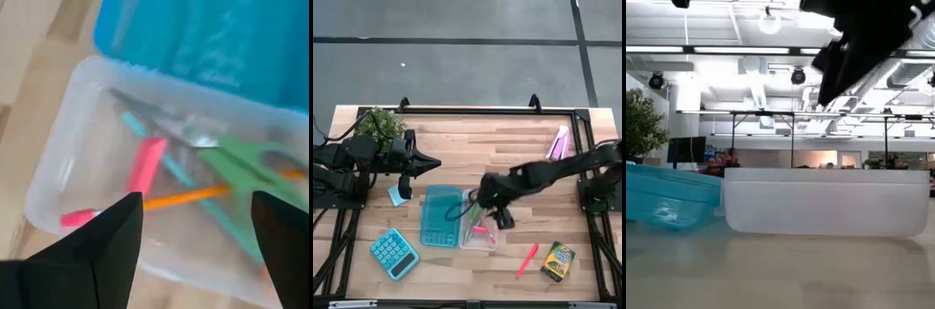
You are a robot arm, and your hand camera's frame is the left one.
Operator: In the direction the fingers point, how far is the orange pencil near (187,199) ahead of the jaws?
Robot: 9.3cm
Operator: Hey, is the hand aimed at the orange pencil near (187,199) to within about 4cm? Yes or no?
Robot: No
